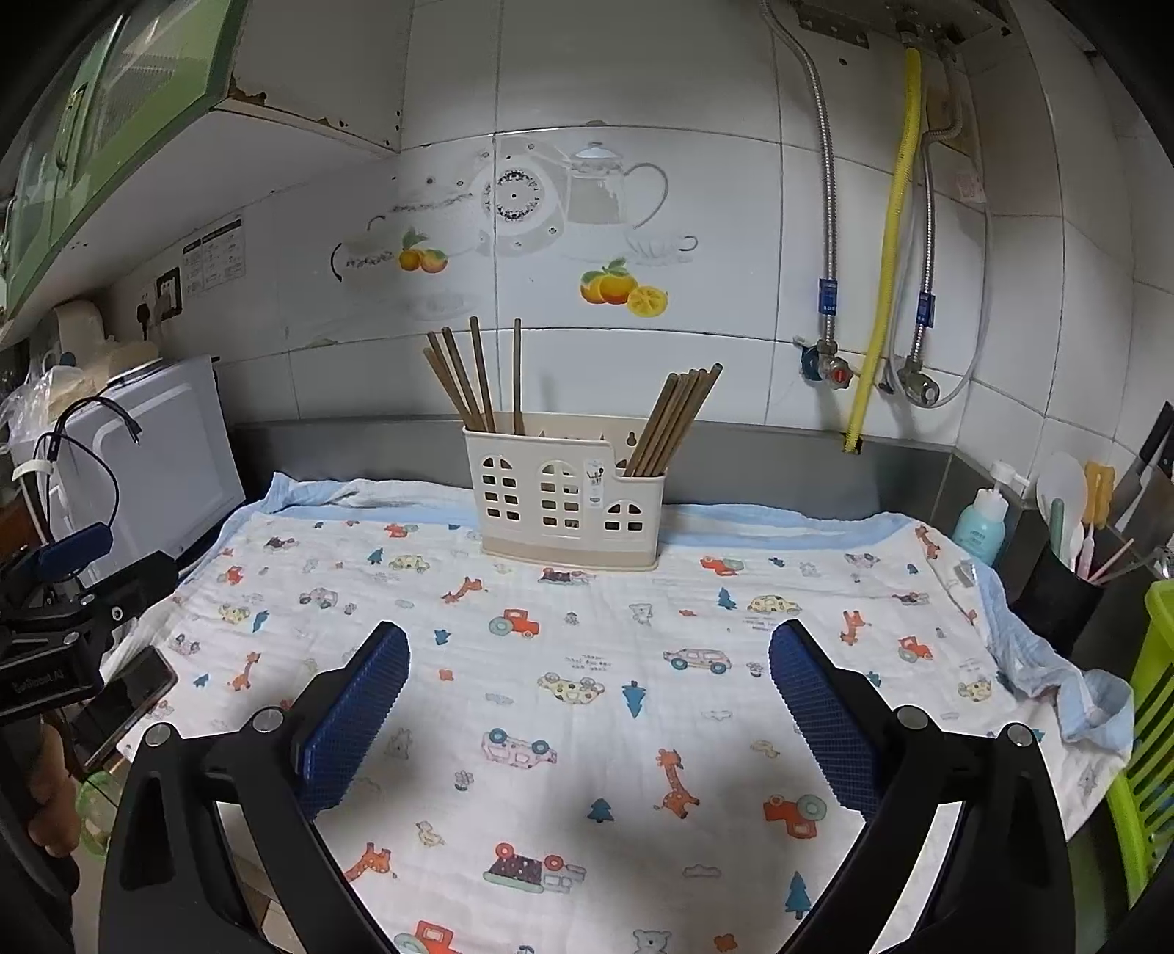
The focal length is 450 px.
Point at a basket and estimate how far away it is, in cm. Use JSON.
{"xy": [556, 498], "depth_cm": 43.4}
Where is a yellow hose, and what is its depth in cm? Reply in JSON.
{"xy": [894, 200], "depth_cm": 31.8}
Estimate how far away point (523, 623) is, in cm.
39.4
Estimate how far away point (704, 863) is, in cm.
19.9
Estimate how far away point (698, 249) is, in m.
0.444
